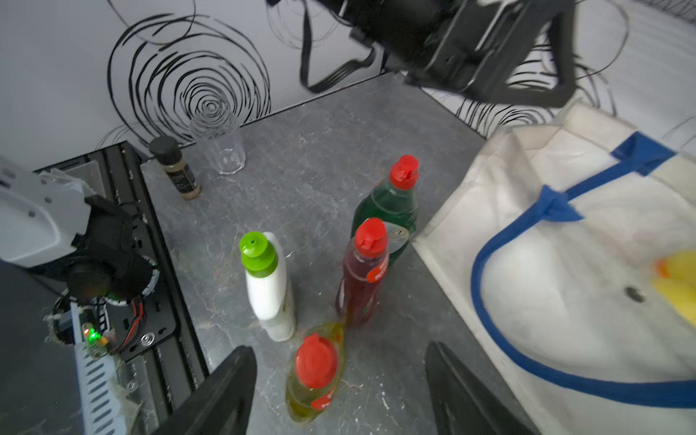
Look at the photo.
Question: the move, not forward, that aims the claw at the yellow-green bottle at (314, 380)? No need to be exact. Reply in plain English.
Answer: The offset is 2 centimetres to the left and 7 centimetres down.

Question: How far is it from the fingertips to the white bottle at (269, 286)? No need to be exact. Reply in plain English.
Answer: approx 15 centimetres

Question: Quick check: fingertips to the yellow-green bottle at (314, 380), along the approach axis, how far? No need to be exact. Reply in plain English.
Answer: It's 3 centimetres.

